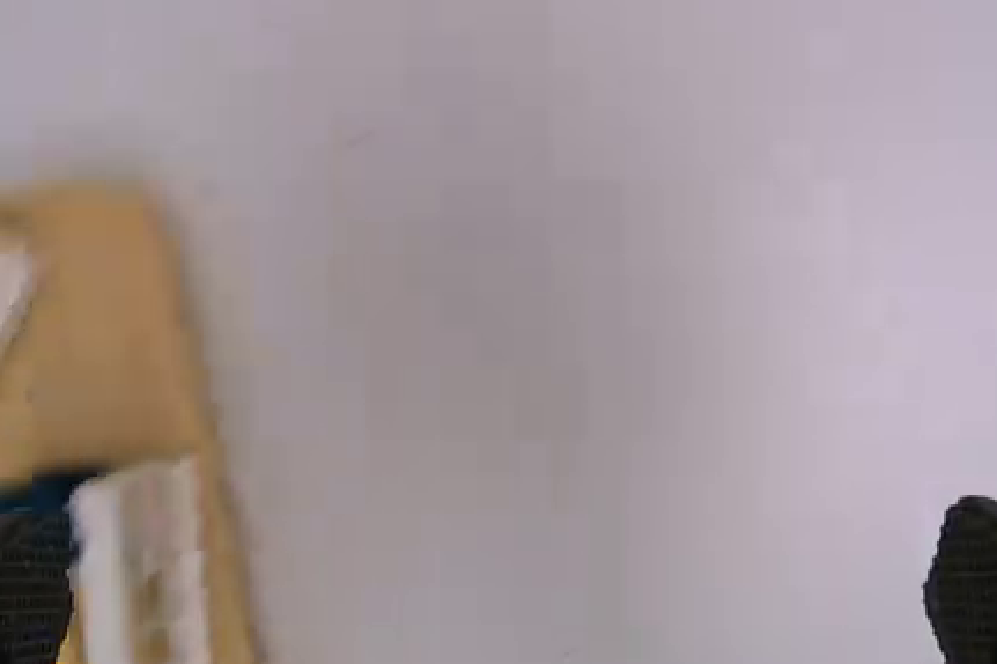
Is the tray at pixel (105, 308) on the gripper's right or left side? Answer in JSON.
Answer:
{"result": "left"}
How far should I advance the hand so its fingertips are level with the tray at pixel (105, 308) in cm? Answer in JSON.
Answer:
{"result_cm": 18.4}
